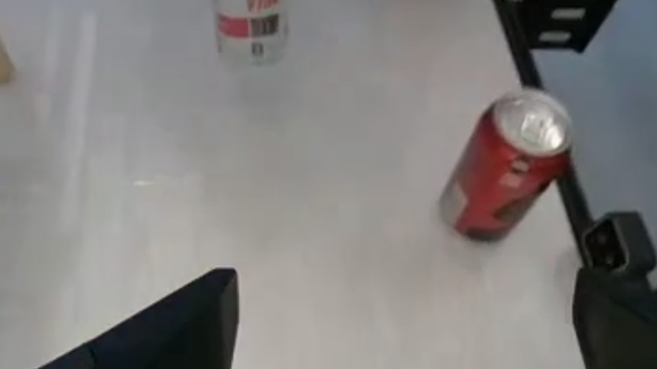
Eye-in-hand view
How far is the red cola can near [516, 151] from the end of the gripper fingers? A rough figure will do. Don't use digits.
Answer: thirty centimetres
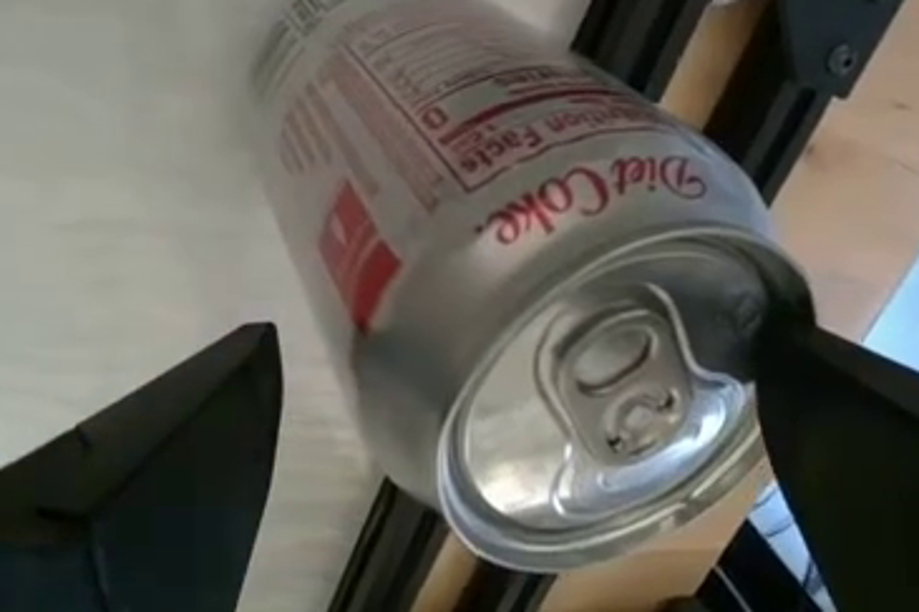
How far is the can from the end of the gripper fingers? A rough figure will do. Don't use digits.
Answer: two centimetres
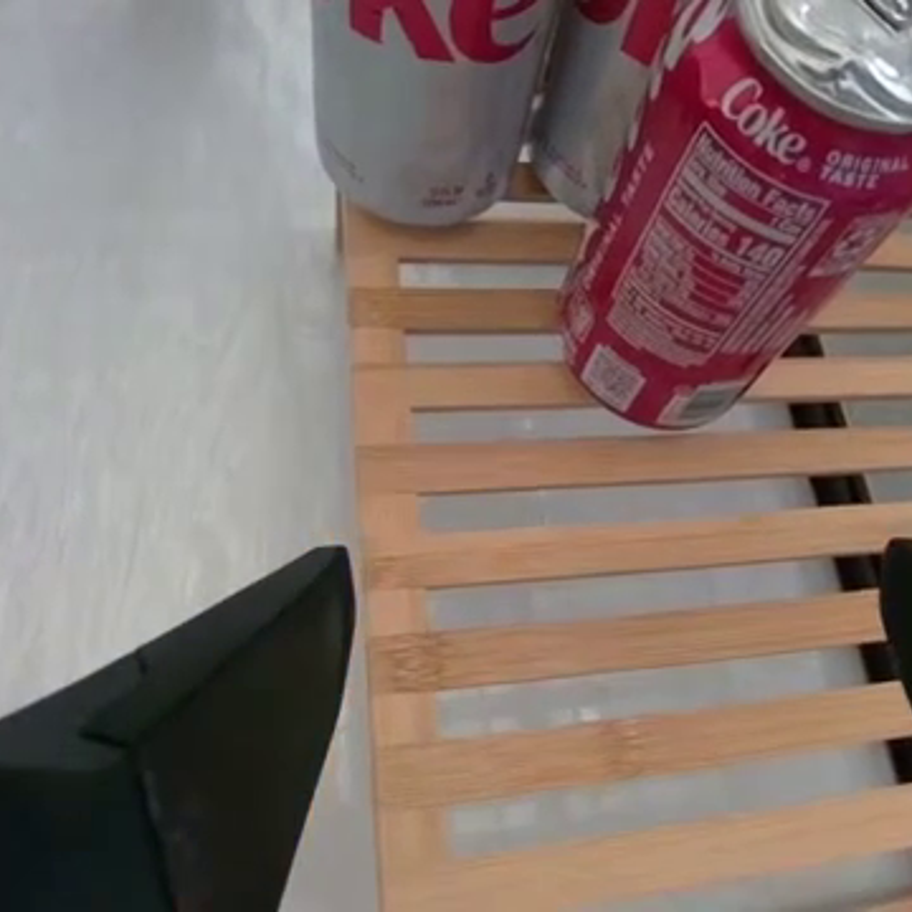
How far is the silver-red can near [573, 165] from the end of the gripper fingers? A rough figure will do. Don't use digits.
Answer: nineteen centimetres
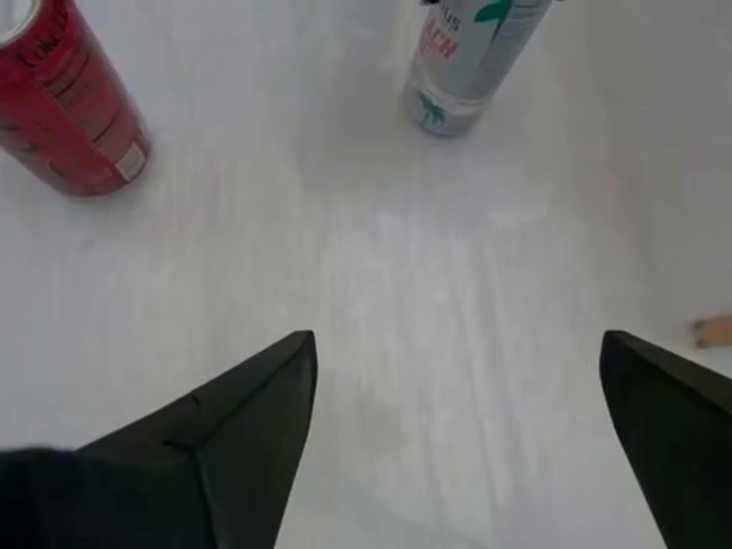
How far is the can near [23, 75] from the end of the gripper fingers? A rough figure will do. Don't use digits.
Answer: twenty centimetres
